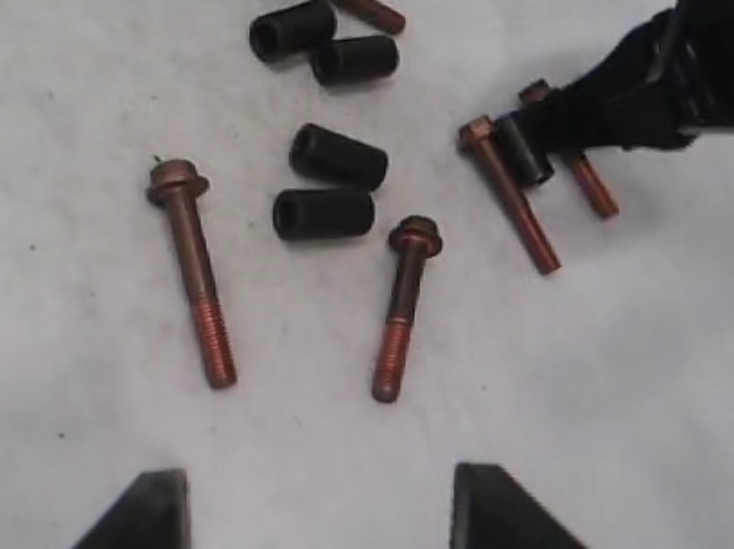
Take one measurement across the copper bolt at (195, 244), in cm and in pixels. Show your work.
Physical span ≈ 6.7 cm
Opposite edges: (168, 160), (234, 363)
Span in pixels = √((234 − 168)² + (363 − 160)²) = 213 px
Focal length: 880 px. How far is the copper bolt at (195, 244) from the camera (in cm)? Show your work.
Depth = focal length × physical span ÷ span in pixels = 880 × 6.7 ÷ 213 = 27.7 cm
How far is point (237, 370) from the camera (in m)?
0.277
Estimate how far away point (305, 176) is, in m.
0.330
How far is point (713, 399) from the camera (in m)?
0.405
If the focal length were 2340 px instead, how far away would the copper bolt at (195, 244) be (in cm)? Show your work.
Depth = focal length × physical span ÷ span in pixels = 2340 × 6.7 ÷ 213 = 73.6 cm
